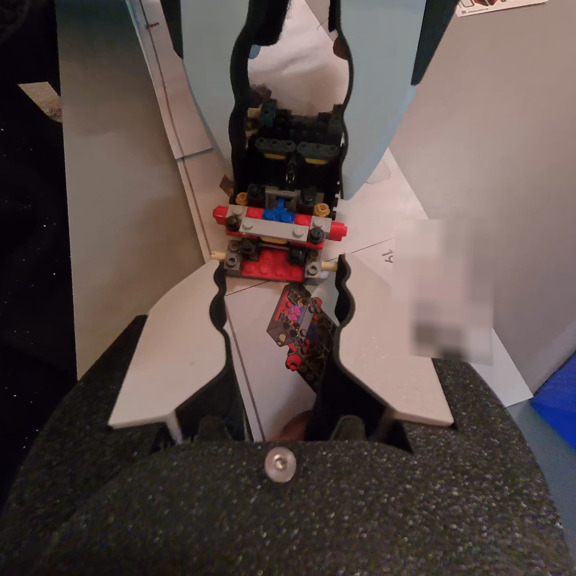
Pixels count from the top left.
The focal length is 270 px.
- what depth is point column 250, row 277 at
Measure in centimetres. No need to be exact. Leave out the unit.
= 14
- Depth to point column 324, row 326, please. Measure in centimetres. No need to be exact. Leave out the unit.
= 14
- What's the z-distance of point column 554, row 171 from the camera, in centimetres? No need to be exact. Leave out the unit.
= 16
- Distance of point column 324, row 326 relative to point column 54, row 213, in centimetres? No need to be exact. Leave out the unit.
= 20
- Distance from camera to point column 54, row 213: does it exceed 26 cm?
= no
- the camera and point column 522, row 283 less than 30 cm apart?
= yes
